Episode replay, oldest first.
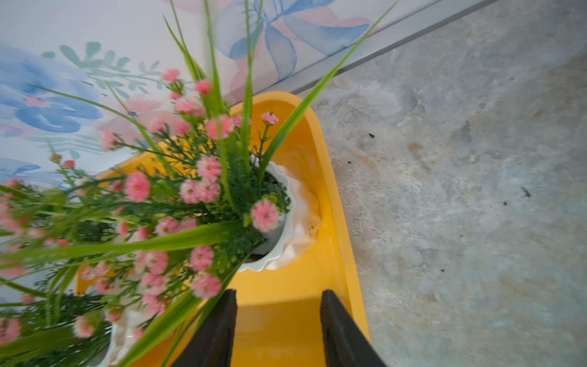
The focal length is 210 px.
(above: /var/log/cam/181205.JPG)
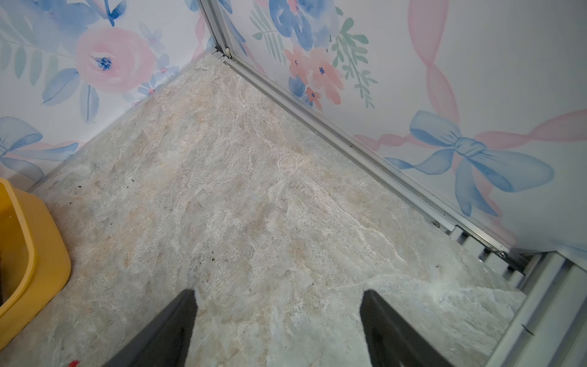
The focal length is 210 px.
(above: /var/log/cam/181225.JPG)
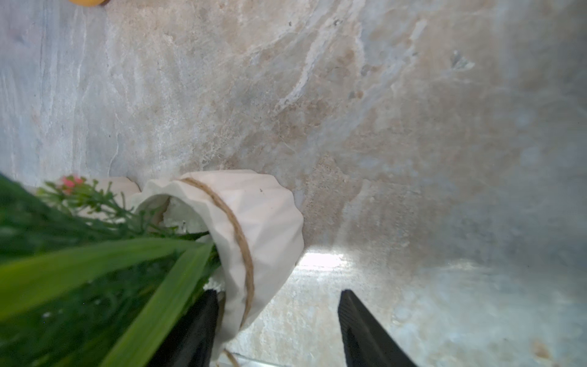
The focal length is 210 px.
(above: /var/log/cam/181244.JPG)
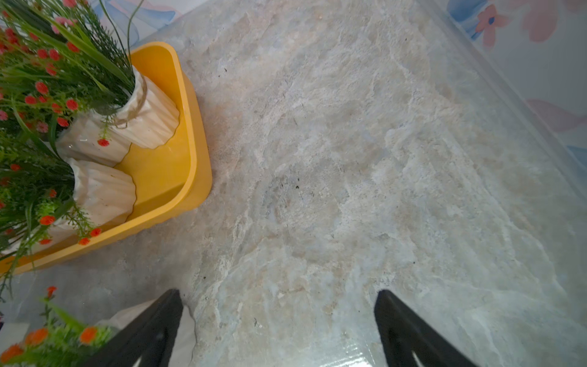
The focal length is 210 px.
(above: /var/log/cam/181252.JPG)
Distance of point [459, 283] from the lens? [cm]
24.0
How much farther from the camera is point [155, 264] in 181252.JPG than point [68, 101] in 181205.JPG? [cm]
8.8
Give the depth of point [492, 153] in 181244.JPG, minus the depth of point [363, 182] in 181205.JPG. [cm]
-7.5
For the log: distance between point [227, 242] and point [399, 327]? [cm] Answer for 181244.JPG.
14.6
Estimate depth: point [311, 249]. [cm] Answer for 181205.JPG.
20.1
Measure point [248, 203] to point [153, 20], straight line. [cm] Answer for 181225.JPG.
40.7
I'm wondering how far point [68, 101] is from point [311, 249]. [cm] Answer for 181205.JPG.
30.6
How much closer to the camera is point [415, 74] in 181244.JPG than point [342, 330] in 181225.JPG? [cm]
15.2
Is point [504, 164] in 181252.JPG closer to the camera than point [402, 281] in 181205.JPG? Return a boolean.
False
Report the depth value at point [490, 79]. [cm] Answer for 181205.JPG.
17.0
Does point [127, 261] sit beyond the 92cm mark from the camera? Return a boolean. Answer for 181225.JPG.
False
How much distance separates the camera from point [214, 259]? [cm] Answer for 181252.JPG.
30.1
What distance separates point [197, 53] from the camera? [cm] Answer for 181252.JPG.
41.4
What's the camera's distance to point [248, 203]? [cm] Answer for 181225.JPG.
38.1
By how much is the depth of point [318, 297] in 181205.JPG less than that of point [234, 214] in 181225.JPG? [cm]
18.4
